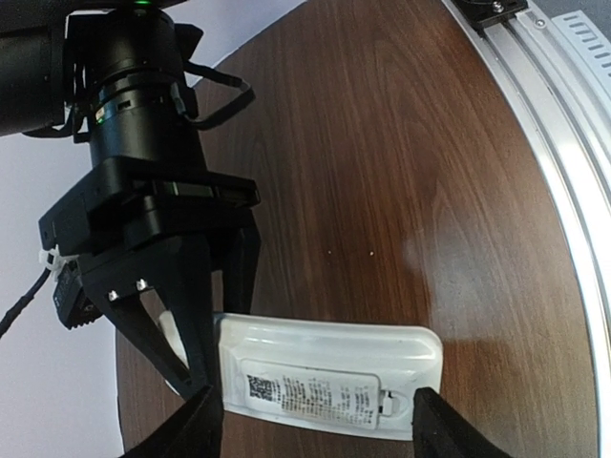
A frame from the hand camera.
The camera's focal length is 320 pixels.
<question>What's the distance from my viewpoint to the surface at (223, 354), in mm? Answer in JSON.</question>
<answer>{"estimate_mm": 124}</answer>
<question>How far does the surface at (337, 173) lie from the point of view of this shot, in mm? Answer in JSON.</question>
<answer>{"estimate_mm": 312}</answer>
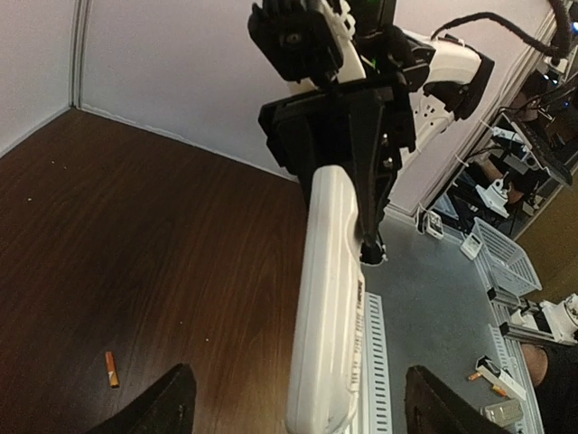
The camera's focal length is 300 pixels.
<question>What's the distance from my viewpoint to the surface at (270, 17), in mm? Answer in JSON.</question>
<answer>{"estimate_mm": 110}</answer>
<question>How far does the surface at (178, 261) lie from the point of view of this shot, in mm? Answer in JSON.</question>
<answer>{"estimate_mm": 443}</answer>
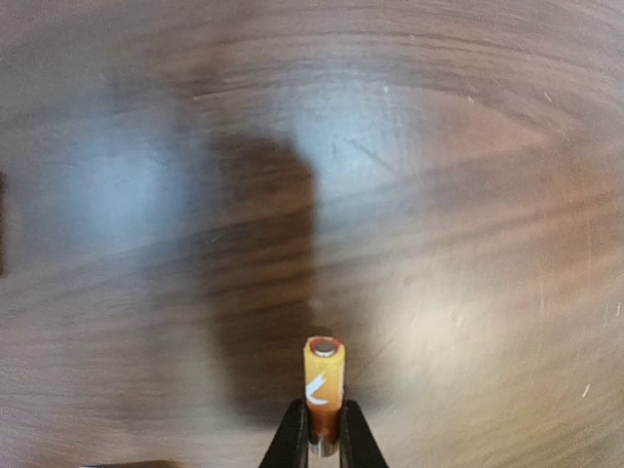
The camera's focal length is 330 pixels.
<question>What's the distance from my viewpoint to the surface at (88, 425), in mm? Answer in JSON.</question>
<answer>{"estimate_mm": 99}</answer>
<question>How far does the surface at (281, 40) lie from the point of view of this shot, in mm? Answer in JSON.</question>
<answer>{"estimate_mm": 79}</answer>
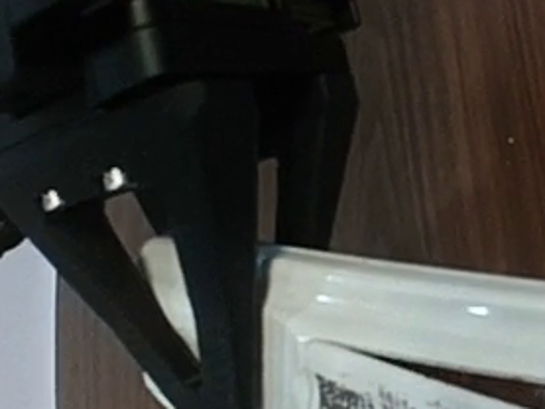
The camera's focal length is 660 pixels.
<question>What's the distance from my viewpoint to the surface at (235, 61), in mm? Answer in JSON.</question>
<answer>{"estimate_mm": 121}</answer>
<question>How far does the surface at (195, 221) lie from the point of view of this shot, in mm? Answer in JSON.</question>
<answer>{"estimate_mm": 122}</answer>
